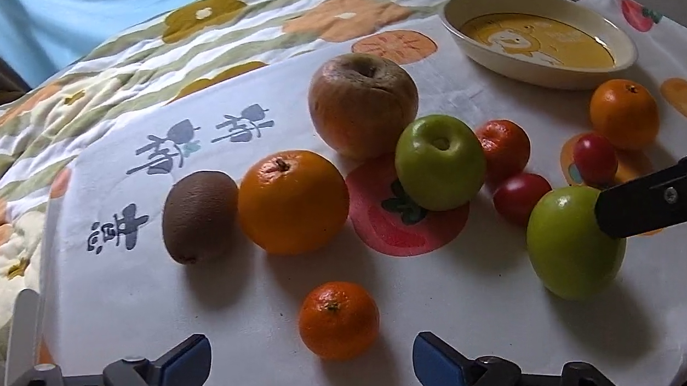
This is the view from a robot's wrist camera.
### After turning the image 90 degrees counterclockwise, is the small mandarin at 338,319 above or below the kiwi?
above

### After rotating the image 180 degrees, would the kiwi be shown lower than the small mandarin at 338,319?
yes

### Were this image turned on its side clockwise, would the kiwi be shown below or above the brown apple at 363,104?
above

